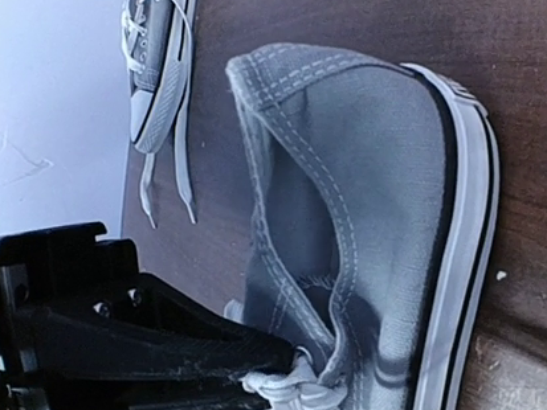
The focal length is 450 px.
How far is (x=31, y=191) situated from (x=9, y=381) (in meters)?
0.637

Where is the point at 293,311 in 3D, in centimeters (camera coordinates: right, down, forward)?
(0.6, 3.4, 14.2)

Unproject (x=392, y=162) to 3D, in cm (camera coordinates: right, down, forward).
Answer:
(3.2, -1.2, 11.8)

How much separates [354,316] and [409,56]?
0.103 m

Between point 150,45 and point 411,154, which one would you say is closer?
point 411,154

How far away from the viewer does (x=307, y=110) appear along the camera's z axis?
12.2 centimetres

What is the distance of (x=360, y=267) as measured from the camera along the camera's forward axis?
0.419 feet

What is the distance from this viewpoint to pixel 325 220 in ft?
0.440

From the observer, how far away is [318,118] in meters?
0.122

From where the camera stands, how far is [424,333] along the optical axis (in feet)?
0.394

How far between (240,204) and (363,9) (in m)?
0.149

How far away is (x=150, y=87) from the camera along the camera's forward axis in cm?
41.0

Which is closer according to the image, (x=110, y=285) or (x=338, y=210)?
(x=338, y=210)

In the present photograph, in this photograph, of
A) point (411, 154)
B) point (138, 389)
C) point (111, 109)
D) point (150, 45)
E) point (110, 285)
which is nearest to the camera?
point (411, 154)

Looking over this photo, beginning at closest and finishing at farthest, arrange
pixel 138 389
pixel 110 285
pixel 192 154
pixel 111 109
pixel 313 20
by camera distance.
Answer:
pixel 138 389
pixel 110 285
pixel 313 20
pixel 192 154
pixel 111 109

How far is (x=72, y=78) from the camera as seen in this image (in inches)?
26.20

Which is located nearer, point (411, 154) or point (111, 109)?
point (411, 154)

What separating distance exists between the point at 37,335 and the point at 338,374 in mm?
98

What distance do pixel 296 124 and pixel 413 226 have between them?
4.3 cm

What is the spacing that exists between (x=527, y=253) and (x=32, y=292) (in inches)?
6.50

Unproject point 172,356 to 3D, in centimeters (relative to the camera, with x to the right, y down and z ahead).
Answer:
(-3.1, 4.4, 12.7)

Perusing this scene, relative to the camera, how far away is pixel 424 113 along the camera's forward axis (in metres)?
0.116

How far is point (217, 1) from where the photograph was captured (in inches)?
14.89
